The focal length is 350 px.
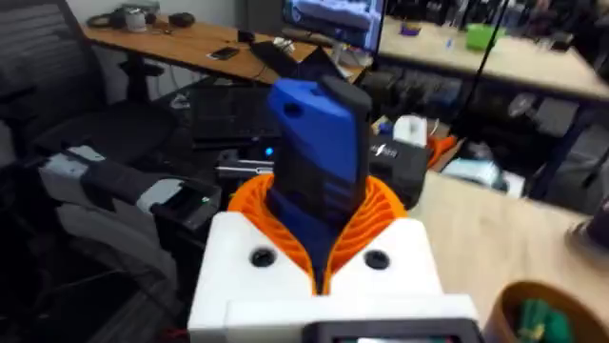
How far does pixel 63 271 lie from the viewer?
1.448m

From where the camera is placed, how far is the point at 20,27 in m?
1.431

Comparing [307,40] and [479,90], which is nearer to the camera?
[307,40]

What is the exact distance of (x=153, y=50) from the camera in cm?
159.6

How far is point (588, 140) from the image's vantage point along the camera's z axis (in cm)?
293.2

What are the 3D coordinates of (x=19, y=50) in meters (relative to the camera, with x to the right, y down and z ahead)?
(-1.188, -0.476, 1.431)

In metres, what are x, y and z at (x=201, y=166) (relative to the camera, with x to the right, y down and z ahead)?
(-0.650, -0.003, 2.110)

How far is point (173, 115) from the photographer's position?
5.555 ft

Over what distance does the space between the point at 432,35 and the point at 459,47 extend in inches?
9.24

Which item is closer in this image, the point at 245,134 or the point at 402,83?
the point at 245,134

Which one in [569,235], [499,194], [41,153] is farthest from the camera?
[41,153]

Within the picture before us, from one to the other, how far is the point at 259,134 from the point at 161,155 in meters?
1.471

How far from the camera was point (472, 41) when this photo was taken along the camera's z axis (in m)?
2.247

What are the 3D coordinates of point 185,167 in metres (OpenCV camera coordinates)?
(-0.739, 0.002, 2.085)

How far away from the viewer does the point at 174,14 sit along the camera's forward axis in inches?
74.17

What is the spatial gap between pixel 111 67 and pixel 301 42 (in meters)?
1.214

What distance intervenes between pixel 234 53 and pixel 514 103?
2141mm

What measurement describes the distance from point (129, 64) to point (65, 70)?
0.271m

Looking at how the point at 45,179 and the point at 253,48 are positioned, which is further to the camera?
the point at 253,48

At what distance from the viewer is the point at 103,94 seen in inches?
68.55

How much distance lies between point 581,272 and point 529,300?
0.279 meters

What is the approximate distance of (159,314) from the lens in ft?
4.345

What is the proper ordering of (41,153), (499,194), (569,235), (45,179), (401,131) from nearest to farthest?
(45,179) < (569,235) < (499,194) < (401,131) < (41,153)
